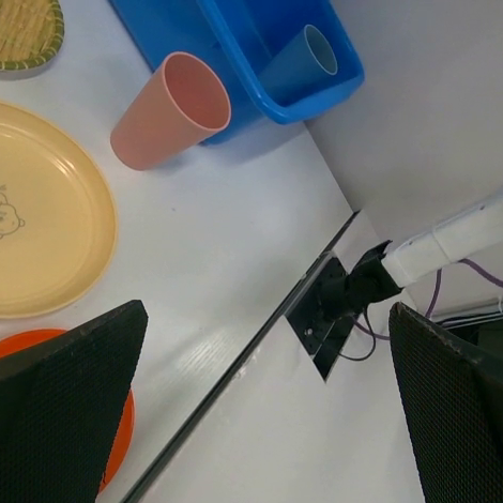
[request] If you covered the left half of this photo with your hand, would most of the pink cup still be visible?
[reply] No
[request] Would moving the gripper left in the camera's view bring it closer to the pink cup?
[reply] Yes
